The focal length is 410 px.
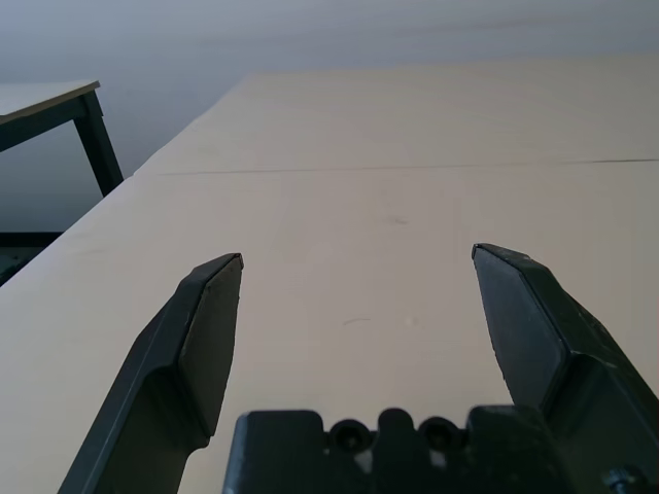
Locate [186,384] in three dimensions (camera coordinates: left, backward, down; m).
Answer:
(0.028, -0.080, 0.027)

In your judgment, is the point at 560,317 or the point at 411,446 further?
the point at 560,317

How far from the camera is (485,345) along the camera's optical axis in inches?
8.71

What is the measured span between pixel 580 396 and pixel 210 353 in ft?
0.252

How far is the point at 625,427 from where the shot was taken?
0.066m

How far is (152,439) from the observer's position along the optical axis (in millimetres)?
75

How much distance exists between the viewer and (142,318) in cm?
25.1

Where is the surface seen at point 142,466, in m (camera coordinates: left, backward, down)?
(0.033, -0.071, 0.038)

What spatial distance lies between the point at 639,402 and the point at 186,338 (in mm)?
81

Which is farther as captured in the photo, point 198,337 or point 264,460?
point 198,337

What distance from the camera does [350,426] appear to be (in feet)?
0.206

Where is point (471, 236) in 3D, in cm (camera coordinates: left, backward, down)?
(-10.8, -31.2, -1.0)

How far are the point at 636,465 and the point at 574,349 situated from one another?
19 mm

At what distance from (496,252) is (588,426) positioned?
47 mm

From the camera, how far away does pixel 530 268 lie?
0.096 m

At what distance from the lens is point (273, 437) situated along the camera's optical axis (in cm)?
6.2

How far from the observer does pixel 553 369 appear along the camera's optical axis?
0.256 feet

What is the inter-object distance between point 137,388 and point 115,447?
10mm

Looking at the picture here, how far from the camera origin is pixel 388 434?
6.1 centimetres

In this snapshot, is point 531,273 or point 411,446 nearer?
point 411,446
